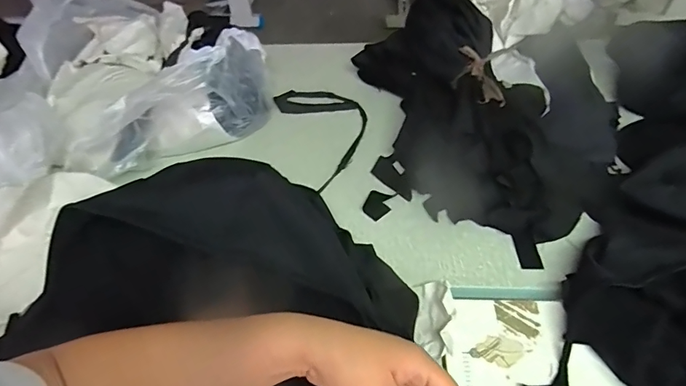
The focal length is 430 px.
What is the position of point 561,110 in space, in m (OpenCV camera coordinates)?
(0.296, -0.112, 0.587)

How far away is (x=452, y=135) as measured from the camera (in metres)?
0.623

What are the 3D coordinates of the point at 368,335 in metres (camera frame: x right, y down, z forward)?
(0.020, 0.112, 0.341)

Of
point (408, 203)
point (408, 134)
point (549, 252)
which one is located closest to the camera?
point (549, 252)

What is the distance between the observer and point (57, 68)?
2.516 feet

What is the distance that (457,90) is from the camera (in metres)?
0.639

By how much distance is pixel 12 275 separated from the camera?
56.3cm

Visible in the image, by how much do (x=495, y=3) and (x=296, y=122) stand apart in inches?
14.57

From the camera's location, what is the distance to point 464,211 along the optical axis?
602 mm

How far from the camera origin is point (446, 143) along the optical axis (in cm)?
63.0

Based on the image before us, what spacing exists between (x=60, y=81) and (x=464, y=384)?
2.537 feet

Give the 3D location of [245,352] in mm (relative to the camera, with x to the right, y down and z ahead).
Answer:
(-75, 123, 335)

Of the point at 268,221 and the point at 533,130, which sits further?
the point at 533,130

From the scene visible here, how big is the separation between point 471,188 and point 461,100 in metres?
0.132

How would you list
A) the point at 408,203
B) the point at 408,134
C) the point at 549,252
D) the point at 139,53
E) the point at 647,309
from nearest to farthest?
the point at 647,309 < the point at 549,252 < the point at 408,203 < the point at 408,134 < the point at 139,53

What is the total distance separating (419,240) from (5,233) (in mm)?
552

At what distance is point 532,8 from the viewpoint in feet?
1.922

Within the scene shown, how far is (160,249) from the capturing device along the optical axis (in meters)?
0.479

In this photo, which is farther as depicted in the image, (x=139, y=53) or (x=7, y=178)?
(x=139, y=53)

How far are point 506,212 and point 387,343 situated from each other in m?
0.335

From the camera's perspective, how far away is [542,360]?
0.462m

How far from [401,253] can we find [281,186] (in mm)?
184

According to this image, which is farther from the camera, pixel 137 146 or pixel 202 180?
pixel 137 146
